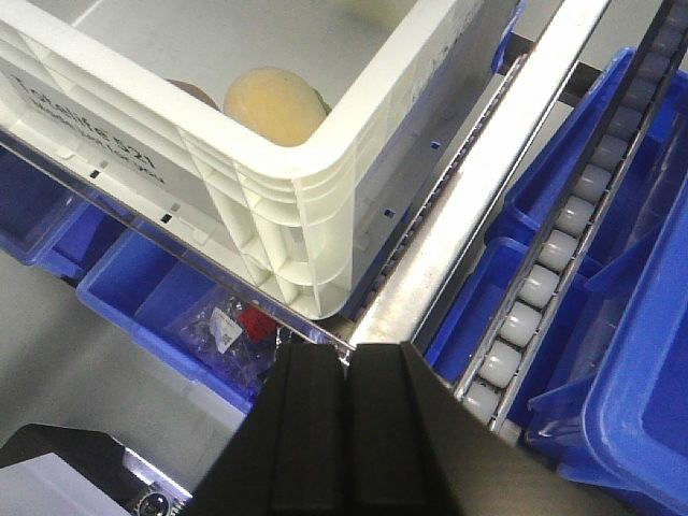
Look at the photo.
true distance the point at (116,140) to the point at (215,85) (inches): 7.9
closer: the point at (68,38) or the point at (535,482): point at (535,482)
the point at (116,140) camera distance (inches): 12.3
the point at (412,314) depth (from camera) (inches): 15.0
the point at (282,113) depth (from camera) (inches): 13.8
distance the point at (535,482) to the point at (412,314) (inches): 12.3
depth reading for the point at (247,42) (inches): 20.1
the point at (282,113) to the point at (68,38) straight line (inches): 6.0
